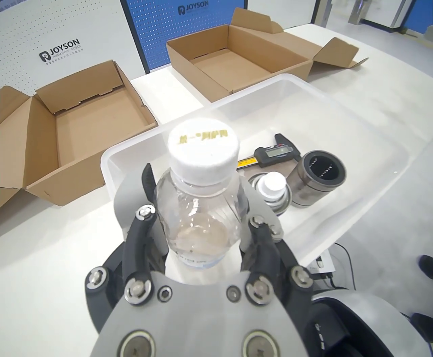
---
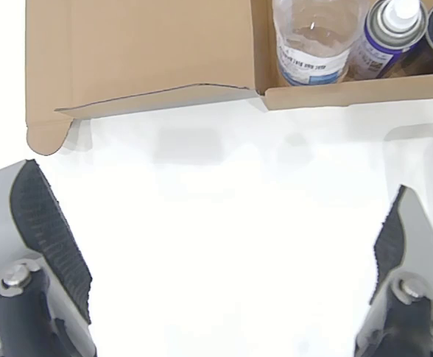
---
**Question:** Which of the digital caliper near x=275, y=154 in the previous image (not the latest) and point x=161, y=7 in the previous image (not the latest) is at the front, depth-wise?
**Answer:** digital caliper near x=275, y=154 in the previous image (not the latest)

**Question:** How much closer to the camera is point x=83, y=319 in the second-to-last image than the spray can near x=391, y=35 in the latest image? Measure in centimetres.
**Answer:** 6.3

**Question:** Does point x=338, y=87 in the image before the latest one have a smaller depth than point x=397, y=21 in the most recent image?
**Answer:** No

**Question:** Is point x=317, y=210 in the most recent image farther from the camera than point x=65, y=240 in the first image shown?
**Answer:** Yes

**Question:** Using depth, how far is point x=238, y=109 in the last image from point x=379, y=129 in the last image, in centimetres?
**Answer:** 14.5

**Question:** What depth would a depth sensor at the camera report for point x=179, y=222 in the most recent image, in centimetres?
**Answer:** 38.8

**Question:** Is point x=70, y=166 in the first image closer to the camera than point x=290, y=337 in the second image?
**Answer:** Yes

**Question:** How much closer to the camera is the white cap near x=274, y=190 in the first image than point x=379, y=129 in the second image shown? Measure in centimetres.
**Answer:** 21.6

